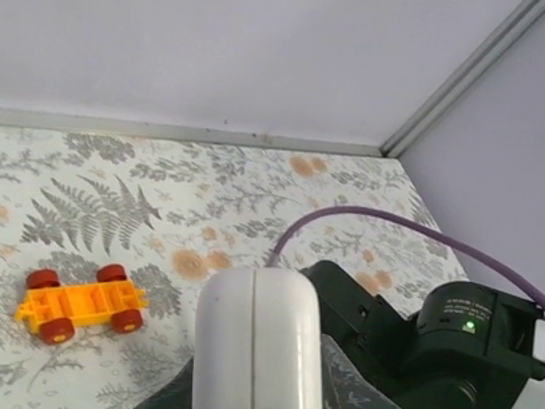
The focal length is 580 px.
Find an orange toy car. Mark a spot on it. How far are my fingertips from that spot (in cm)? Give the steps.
Where the fingertips would meet: pixel (274, 347), depth ~ 14.9 cm
Orange toy car: pixel (58, 308), depth ~ 48.5 cm
Forward = object depth - fingertip depth = 48.5 - 14.9 = 33.6 cm
Right of the fingertips ~ -18.8 cm
Down from the fingertips ~ 0.9 cm
Straight-line distance = sqrt(forward**2 + right**2 + down**2) = sqrt(33.6**2 + (-18.8)**2 + 0.9**2) = 38.5 cm
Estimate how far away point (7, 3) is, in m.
0.512
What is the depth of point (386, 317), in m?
0.369
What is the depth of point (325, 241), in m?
0.779
